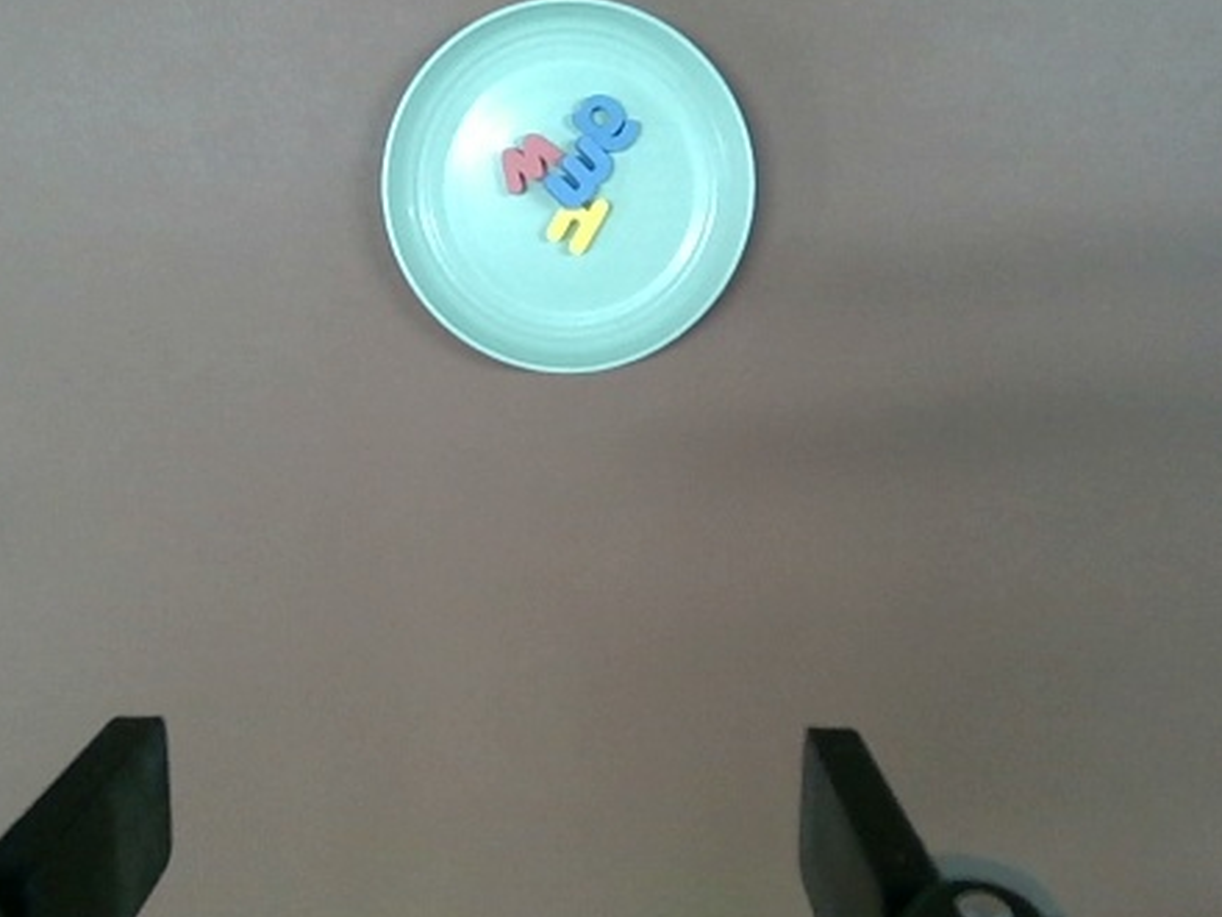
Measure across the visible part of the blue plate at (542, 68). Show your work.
Physical size ≈ 19.9 cm
Edges: (384, 184), (754, 184)
Size in the image = 754 - 384 = 370 px
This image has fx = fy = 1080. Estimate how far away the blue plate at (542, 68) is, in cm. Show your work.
Distance from the camera = focal length × physical size / size in the image = 1080 × 19.9 / 370 = 58.1 cm
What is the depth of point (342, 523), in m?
0.64
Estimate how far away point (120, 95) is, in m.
0.59
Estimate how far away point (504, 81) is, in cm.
58.6
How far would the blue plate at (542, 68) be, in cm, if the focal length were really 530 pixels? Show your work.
Distance from the camera = focal length × physical size / size in the image = 530 × 19.9 / 370 = 28.5 cm
